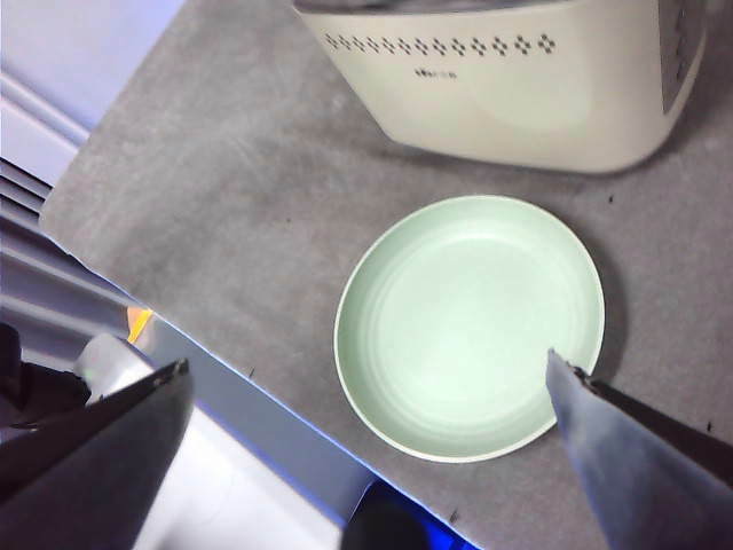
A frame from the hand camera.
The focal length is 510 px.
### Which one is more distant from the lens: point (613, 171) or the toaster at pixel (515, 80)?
Probably point (613, 171).

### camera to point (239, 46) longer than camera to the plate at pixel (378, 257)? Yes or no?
Yes.

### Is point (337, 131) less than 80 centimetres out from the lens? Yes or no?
Yes.

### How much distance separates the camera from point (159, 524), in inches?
Somewhere near 17.8 inches.

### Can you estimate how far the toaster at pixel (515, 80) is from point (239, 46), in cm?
Best guess: 52.6 centimetres.

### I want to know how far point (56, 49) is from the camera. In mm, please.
Depth: 1184 millimetres.

